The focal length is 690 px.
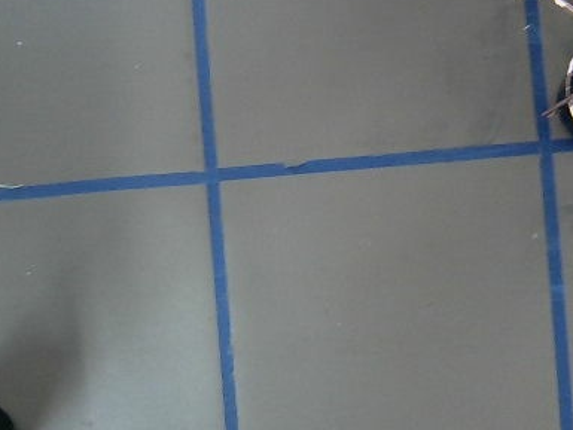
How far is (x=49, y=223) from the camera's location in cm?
51.9

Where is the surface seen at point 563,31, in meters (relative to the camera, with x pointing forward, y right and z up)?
(0.499, 0.199, 0.132)

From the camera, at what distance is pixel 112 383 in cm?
51.4

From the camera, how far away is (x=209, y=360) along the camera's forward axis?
51.0cm

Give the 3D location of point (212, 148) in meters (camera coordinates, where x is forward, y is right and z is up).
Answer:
(0.513, -0.055, 0.050)

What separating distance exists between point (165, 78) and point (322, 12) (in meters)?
0.125

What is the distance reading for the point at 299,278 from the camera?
0.507m

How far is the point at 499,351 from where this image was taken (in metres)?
0.496

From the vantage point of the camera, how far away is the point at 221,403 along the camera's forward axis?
0.508m

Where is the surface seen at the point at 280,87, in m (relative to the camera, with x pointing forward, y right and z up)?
(0.511, -0.004, 0.094)

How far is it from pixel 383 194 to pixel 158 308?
0.187 meters

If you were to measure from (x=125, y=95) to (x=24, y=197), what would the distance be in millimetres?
109

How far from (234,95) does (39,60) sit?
151mm

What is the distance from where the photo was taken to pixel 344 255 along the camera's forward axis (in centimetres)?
50.5

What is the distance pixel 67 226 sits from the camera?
20.41 inches

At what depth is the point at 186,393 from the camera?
0.510m

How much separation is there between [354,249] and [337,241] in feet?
0.046

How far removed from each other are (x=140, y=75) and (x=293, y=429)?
28.7cm
